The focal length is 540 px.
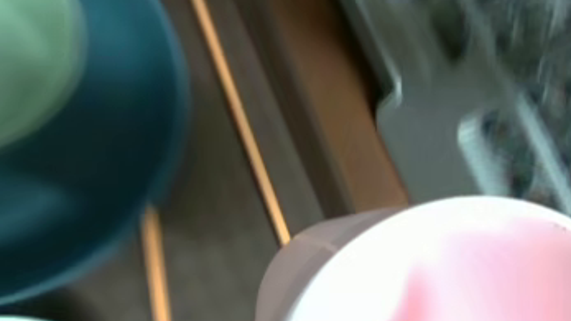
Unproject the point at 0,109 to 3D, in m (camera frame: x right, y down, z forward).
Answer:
(-0.143, -0.026, 0.262)

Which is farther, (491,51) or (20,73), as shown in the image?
(491,51)

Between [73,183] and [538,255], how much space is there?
0.706ft

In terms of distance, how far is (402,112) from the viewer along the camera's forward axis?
349 mm

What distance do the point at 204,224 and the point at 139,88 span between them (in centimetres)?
8.2

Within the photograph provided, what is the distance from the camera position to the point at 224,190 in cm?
30.5

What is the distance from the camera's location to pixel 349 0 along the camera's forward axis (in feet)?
1.194

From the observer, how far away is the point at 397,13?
1.098 feet

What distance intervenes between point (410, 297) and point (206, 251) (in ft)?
0.528

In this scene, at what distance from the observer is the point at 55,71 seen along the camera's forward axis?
10.80 inches

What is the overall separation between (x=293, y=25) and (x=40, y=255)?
219 millimetres

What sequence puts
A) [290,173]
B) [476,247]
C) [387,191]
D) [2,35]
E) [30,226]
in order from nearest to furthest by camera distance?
[476,247] < [30,226] < [2,35] < [290,173] < [387,191]

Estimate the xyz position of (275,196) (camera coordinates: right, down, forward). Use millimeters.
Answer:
(-6, 22, 316)

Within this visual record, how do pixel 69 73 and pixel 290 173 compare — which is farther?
pixel 290 173

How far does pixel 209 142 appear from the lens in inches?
12.16

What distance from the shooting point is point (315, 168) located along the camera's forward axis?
33.2 cm

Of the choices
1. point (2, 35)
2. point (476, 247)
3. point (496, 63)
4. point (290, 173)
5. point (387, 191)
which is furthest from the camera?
point (387, 191)

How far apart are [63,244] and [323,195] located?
0.157 m

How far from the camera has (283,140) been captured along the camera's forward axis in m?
0.330

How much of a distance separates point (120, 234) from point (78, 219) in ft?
0.102

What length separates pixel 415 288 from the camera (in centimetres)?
14.8

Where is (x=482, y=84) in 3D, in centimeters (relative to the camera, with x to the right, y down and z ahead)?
(10.7, -4.1, 30.0)
